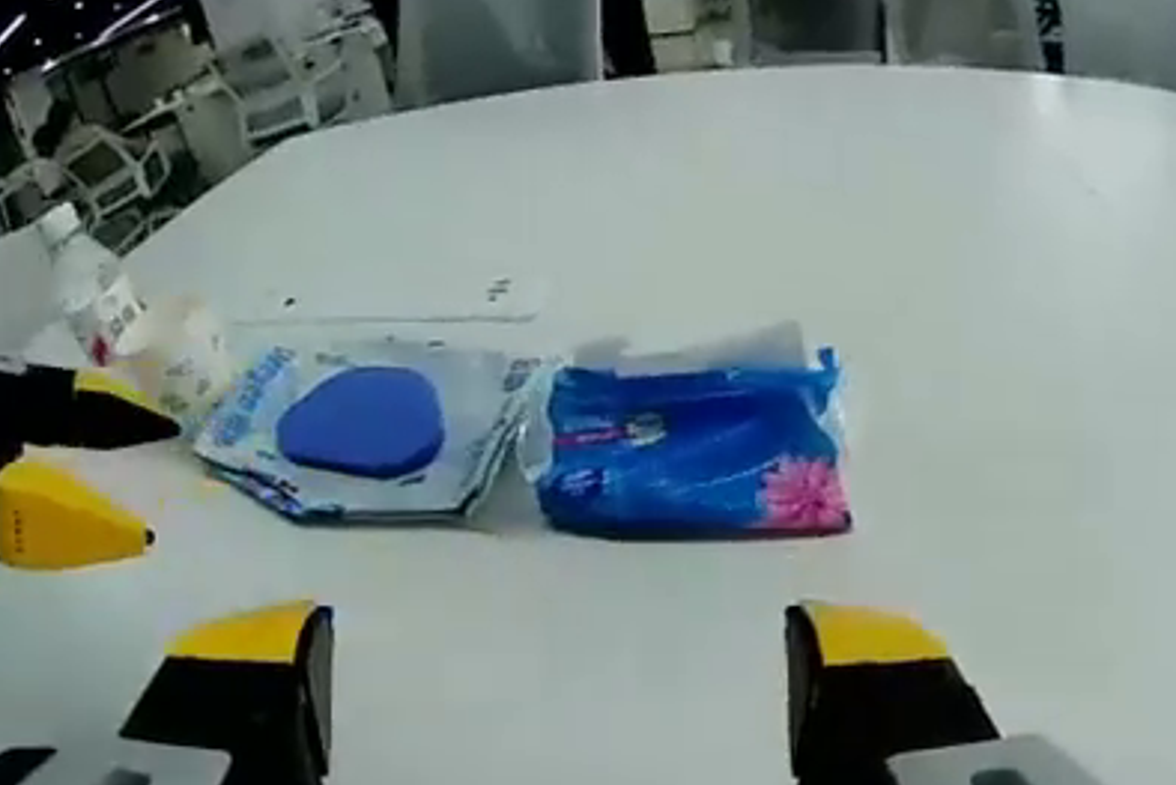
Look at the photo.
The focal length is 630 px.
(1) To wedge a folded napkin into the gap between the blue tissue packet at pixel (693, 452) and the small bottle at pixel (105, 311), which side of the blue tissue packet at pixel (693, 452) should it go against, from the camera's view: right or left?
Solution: left
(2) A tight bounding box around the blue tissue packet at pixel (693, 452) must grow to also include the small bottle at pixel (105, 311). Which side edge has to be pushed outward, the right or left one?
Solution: left
